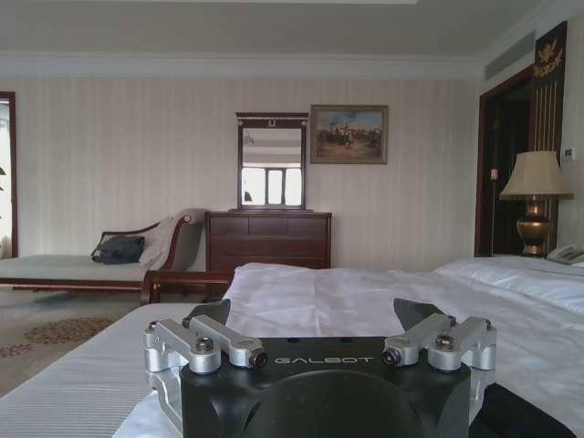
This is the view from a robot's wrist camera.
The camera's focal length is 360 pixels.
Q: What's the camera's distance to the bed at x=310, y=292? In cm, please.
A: 120.7 centimetres
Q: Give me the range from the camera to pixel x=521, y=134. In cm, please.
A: 343.4 centimetres
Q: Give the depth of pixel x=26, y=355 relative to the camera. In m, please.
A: 2.157 metres
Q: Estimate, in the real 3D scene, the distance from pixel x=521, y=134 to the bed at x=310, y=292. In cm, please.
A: 327.3 centimetres
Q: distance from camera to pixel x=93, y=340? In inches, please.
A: 49.8 inches
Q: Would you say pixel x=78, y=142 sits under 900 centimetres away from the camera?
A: Yes
